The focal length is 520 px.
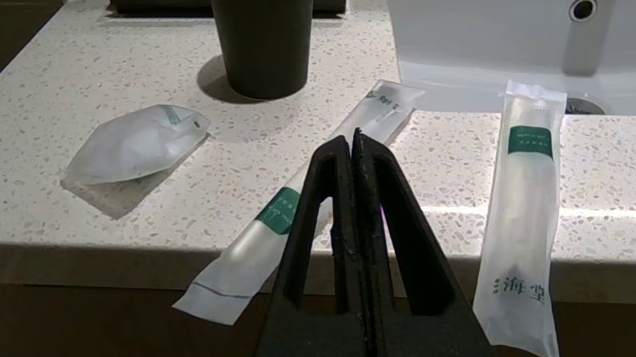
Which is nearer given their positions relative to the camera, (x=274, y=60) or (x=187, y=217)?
(x=187, y=217)

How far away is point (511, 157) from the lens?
1.011 ft

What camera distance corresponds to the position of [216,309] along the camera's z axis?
0.815 feet

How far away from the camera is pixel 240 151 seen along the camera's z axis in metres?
0.331

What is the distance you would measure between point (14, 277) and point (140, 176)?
0.093 meters

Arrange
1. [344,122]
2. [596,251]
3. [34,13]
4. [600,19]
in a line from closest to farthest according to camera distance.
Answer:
[596,251], [344,122], [34,13], [600,19]

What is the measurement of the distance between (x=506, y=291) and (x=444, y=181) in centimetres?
8.3

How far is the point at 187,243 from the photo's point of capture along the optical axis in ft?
0.904

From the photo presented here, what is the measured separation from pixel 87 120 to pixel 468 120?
0.852ft

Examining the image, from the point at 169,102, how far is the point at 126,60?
77mm

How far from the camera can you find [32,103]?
0.371m

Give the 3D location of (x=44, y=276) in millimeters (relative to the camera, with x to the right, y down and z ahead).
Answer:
(-156, 56, 294)

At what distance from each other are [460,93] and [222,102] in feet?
1.152

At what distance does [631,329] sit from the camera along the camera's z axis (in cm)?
31.4

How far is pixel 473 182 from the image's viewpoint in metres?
0.308

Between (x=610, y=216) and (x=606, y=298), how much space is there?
0.149ft

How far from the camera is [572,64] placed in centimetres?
64.6

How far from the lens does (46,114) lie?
363 mm

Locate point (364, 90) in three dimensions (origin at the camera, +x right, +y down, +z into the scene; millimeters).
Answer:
(33, -64, 382)

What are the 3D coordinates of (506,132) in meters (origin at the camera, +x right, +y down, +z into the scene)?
(0.119, -0.029, 0.331)

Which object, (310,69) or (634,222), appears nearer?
(634,222)

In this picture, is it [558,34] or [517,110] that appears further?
[558,34]

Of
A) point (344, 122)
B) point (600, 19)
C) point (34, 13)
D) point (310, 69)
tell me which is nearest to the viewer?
point (344, 122)
